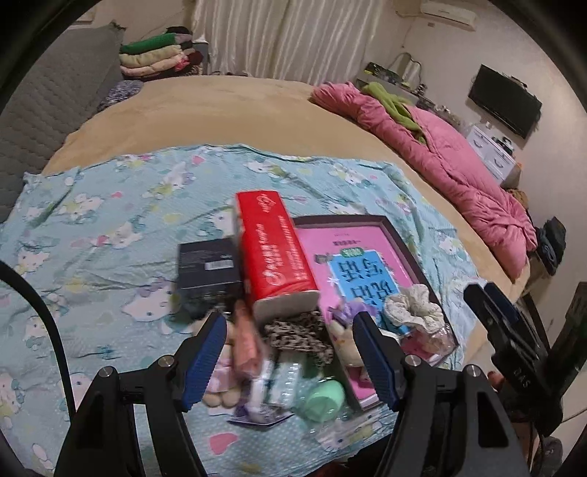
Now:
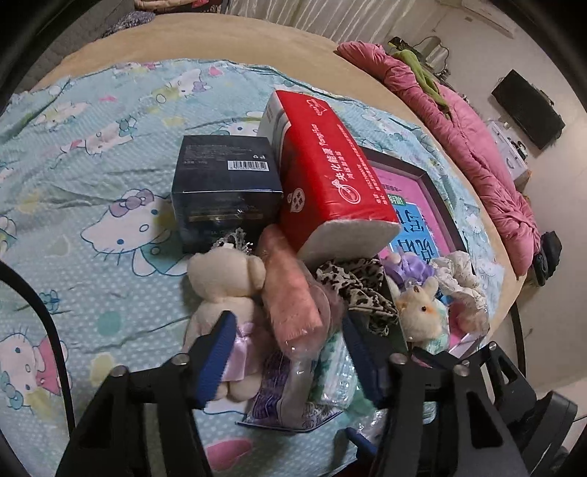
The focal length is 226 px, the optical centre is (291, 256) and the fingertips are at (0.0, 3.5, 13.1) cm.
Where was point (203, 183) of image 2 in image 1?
[193, 281]
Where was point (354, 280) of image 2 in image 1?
[292, 329]
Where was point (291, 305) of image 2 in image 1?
[242, 348]
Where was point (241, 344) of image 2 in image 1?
[224, 370]
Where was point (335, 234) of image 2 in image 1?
[267, 306]
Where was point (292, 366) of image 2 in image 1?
[251, 383]
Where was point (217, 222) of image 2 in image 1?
[208, 300]
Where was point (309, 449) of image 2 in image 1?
[278, 443]
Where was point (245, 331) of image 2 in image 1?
[227, 363]
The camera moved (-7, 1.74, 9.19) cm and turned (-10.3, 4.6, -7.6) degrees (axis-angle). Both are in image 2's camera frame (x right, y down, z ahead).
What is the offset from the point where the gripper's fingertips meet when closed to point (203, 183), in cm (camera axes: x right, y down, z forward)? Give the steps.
Same point in image 1: (193, 281)
Lens distortion: too large to triangulate
Depth ≈ 13.0 cm
Right of the camera ≈ -5.6 cm
Down from the camera ≈ -4.6 cm
Offset = (right, down, depth) − fingertips = (-5.6, -4.6, 13.0) − (0.0, 3.5, 13.1) = (-5.6, -8.1, -0.1) cm
If I closed now, would that point be between the fingertips? no
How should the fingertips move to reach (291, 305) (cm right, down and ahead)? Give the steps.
Same point in image 1: (242, 348)
Lens distortion: too large to triangulate
Depth ≈ 10.9 cm
Right of the camera = (x − centre x) × depth / focal length = (291 − 291) × 10.9 / 226 = 0.0 cm
Down from the camera = (y − centre y) × depth / focal length = (305 − 256) × 10.9 / 226 = 2.4 cm
Offset = (right, down, depth) − fingertips = (0.0, 2.4, 10.9) − (0.0, 3.5, 13.1) = (0.0, -1.1, -2.2) cm
If I closed now, would that point be between the fingertips? maybe
